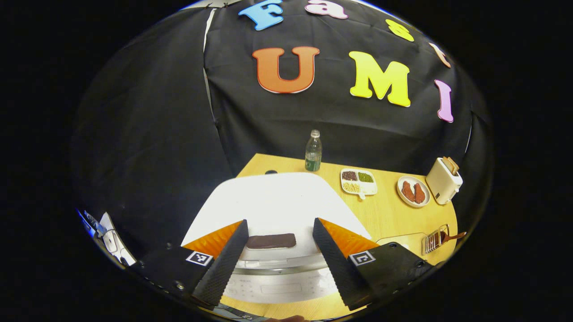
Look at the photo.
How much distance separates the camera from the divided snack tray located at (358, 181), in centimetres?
Maybe 50.6 centimetres.
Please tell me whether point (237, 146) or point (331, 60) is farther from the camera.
Point (237, 146), it's more distant.
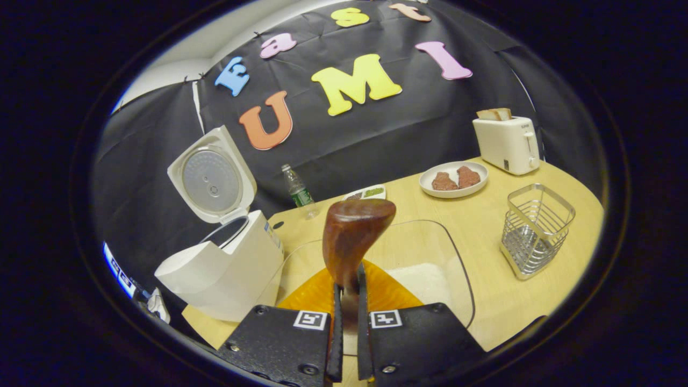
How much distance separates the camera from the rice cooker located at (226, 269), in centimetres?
Maybe 18.0 centimetres.
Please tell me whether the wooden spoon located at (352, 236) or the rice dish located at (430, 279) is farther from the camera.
The rice dish, it's more distant.
